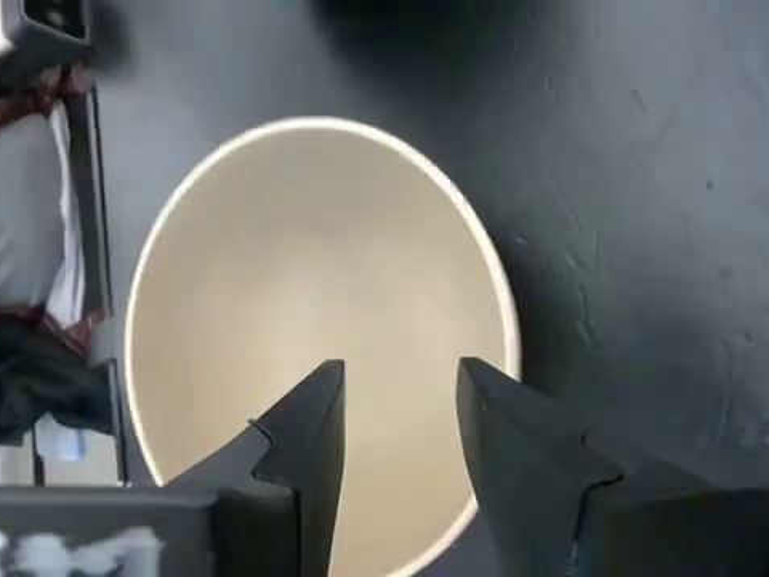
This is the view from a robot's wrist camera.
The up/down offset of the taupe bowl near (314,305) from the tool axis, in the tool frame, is 3.0 cm down.
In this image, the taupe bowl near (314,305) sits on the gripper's left.
